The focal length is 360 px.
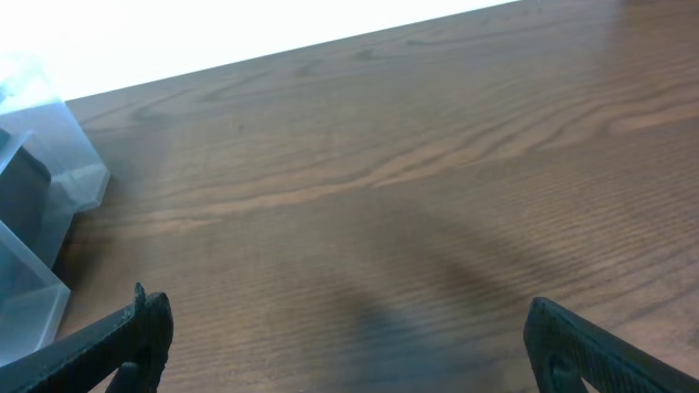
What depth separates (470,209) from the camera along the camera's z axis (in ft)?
0.952

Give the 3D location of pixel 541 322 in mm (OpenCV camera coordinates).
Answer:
(48, 31, 89)

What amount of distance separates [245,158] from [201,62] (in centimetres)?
29.0

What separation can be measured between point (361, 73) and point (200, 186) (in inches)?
10.14

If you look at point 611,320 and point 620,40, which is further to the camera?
point 620,40

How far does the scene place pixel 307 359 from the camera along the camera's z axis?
226 millimetres

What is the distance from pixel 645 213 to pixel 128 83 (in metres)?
0.689

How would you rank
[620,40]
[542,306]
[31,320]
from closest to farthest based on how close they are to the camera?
[542,306] → [31,320] → [620,40]

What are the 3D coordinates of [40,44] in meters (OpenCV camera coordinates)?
(-0.457, -0.224, 0.521)

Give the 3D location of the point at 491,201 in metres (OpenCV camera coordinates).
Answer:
(0.116, 0.004, 0.292)

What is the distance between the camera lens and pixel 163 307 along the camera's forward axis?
93mm

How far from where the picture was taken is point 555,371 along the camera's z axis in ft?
0.275

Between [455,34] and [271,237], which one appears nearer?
[271,237]

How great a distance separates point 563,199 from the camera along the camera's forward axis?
28.2 centimetres

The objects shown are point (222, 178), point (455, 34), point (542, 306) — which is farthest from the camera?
point (455, 34)

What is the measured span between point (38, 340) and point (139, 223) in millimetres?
116

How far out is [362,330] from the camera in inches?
9.19

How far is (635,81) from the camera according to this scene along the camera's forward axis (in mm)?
376

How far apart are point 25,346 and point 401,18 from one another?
0.601m

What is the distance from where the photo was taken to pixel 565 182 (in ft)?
0.962

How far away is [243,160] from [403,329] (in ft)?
0.807

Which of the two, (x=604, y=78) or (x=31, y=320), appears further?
(x=604, y=78)

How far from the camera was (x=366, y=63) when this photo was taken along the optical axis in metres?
0.498
